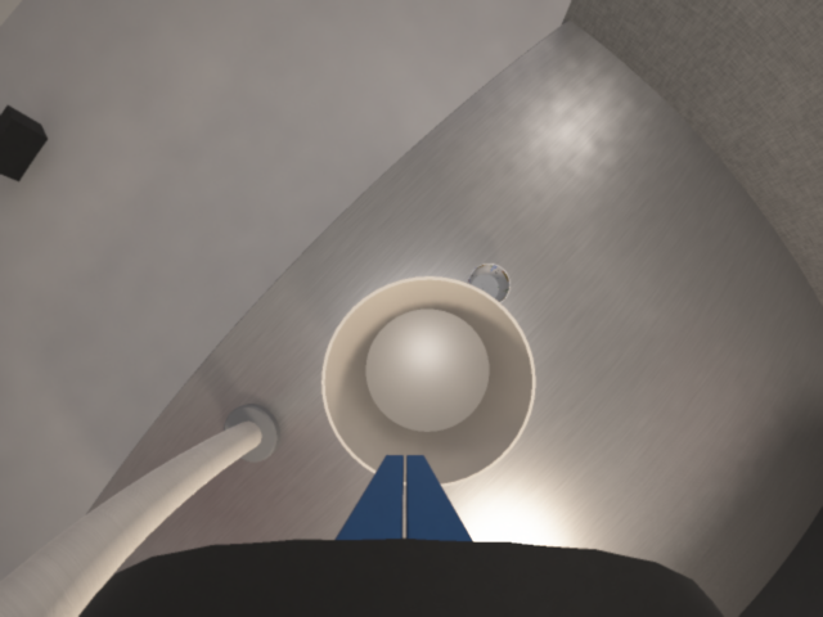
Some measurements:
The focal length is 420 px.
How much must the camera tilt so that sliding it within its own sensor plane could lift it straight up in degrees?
86
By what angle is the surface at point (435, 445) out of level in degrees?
83
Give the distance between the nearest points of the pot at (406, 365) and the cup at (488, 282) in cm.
1.8
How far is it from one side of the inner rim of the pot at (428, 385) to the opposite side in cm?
21.5
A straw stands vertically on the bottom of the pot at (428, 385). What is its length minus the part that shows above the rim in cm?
17.8
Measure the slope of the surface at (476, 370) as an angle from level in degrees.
0
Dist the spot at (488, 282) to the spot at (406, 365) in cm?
16.9
